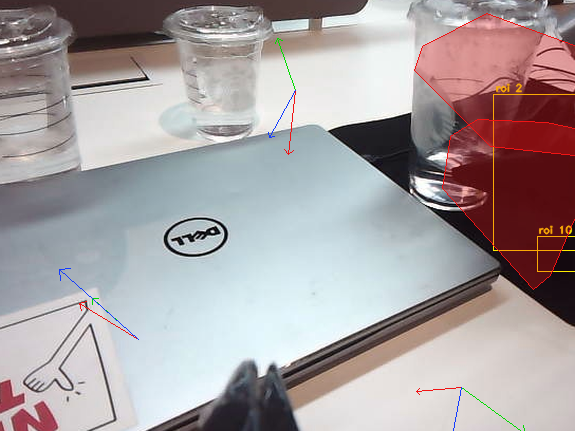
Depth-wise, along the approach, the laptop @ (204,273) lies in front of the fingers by 16 centimeters.
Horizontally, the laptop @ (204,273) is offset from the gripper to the left.
